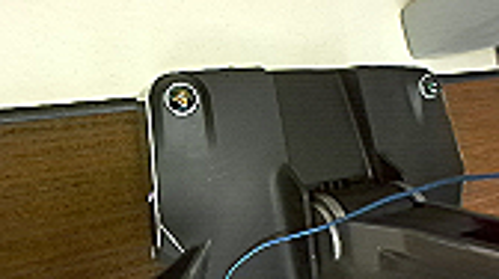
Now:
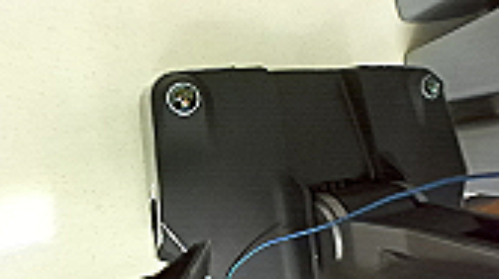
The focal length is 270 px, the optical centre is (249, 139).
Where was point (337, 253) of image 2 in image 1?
[335, 253]
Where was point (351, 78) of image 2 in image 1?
[349, 78]
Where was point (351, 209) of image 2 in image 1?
[351, 209]
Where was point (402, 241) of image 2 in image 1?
[400, 241]
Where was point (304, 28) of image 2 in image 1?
[302, 28]
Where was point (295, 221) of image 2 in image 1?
[294, 221]
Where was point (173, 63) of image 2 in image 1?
[171, 64]
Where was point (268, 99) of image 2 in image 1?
[267, 99]
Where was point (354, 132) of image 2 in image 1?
[353, 131]
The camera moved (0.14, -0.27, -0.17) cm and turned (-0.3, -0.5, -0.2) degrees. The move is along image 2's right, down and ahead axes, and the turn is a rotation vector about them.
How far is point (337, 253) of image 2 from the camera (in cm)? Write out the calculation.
Same point in image 1: (335, 253)
Lens distortion: small
Without the rotation = (335, 253) rotated by (0.3, 0.5, 0.2) degrees = (337, 252)
Disparity in y = 252 - 253 = -1 px, too small to triangulate
Depth by eye ≈ 38.5 cm
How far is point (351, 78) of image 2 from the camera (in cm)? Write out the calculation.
Same point in image 1: (349, 78)
Lens distortion: small
Without the rotation = (349, 78) rotated by (0.3, 0.5, 0.2) degrees = (352, 77)
Disparity in x = 352 - 351 = 1 px, too small to triangulate
Depth by eye ≈ 57.1 cm
